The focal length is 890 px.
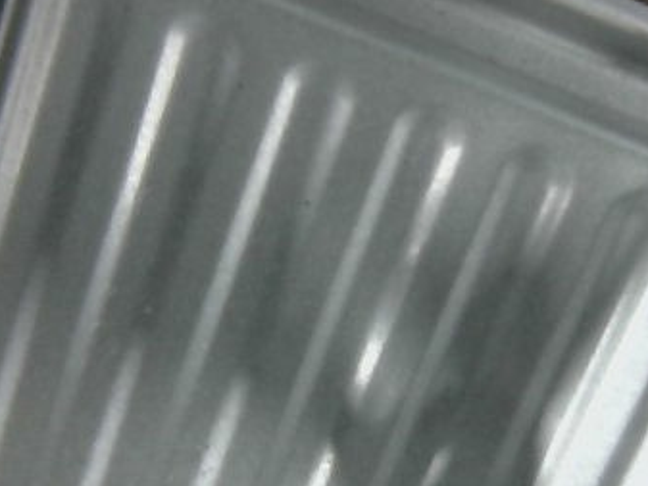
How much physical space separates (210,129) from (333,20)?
1.13 inches

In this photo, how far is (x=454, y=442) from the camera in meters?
0.166

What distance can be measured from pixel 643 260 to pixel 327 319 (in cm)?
5.8

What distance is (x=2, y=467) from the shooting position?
176mm

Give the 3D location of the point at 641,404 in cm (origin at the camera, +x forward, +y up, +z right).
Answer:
(16.0, -3.0, 5.9)

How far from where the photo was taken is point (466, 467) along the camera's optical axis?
0.167 meters

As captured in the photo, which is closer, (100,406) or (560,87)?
(560,87)

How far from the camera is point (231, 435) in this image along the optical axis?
0.171m

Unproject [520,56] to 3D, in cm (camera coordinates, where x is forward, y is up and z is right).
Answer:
(15.2, 3.2, 3.4)

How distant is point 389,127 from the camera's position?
0.513ft

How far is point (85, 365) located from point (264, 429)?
35mm

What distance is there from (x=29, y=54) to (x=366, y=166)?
6.0cm

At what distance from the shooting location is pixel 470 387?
164mm

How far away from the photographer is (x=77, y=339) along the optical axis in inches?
6.70

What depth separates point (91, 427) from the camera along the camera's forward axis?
0.173 metres

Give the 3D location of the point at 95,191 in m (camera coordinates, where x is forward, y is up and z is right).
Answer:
(0.164, 0.009, -0.040)

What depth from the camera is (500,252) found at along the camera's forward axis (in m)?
0.158

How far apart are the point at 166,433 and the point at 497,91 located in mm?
88
